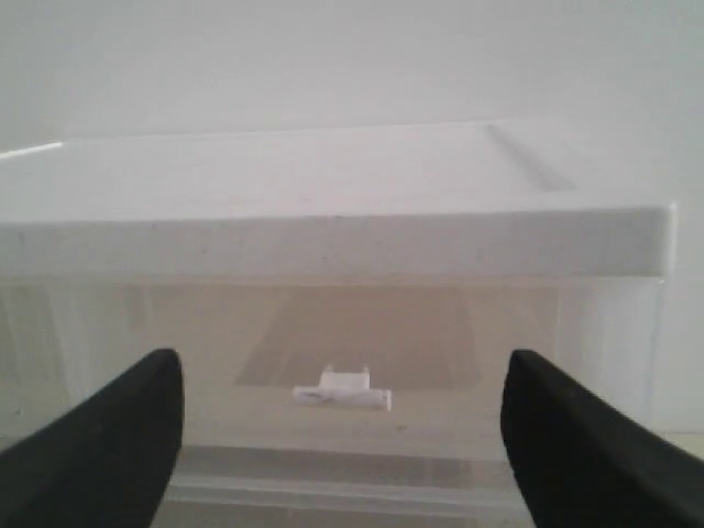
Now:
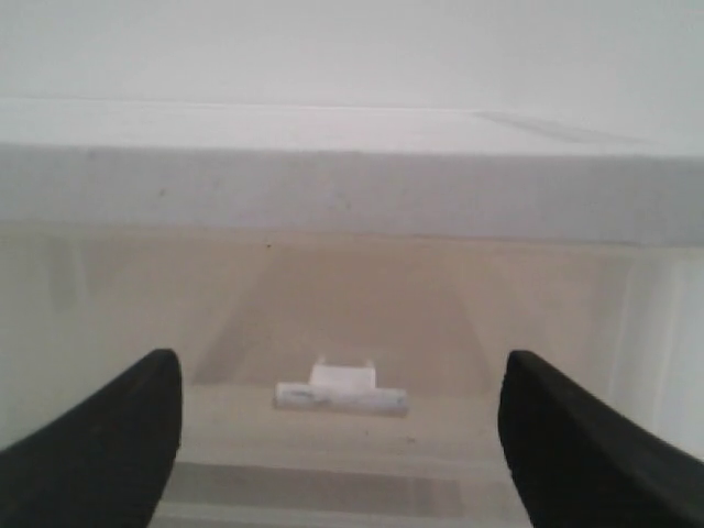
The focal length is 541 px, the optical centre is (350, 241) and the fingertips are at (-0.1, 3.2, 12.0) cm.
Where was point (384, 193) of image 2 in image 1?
[365, 245]
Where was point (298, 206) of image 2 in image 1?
[302, 256]
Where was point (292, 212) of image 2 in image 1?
[297, 261]
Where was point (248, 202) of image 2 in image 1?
[265, 255]
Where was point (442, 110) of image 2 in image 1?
[454, 126]
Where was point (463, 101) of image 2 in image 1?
[474, 115]
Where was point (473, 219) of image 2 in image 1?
[436, 260]
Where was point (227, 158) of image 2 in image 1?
[249, 223]
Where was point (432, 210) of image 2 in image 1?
[404, 256]
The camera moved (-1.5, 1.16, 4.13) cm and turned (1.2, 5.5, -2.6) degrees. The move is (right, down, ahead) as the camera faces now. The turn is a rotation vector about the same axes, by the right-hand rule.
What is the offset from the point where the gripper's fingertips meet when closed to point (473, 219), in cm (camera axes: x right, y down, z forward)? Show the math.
In image 1: (436, 260)
Lens distortion: small
With the camera's turn undone = (436, 260) rotated by (-1.2, -5.5, 2.6) degrees = (382, 274)
Disparity in x = 382 - 473 = -91 px
Pixels from centre = 382 - 350 = 32 px
Depth = (focal length · move right - pixels from centre · move ahead) / disparity = (541 · (-1.5) - 32 · 4.13) / (-91) = (-811.5 - 132.16) / (-91) = -943.66 / (-91) = 10.4 cm
Right of the camera = (x - centre x) · depth / focal length = (473 - 350) · 10.4 / 541 = 2.4 cm
Down from the camera = (y - centre y) · depth / focal length = (219 - 241) · 10.4 / 541 = -0.4 cm
Offset = (right, down, depth) - fingertips = (2.4, -0.4, 10.4) - (-0.1, 3.2, 12.0) = (2.5, -3.6, -1.6) cm
Is that point where the fingertips would close? no
